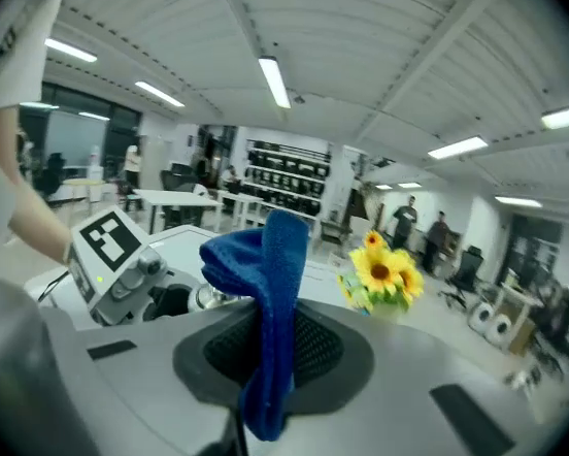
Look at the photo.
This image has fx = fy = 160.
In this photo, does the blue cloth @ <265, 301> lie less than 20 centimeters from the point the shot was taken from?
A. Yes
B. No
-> A
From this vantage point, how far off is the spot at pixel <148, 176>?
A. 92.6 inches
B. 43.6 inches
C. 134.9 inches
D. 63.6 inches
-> C
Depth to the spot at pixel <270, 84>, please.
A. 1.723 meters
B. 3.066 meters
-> A
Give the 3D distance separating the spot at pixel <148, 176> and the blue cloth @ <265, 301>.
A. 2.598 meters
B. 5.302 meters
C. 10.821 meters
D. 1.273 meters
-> B
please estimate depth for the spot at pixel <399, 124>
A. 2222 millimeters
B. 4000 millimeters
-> A
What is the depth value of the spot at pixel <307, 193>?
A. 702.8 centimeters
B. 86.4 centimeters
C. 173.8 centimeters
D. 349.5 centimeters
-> D
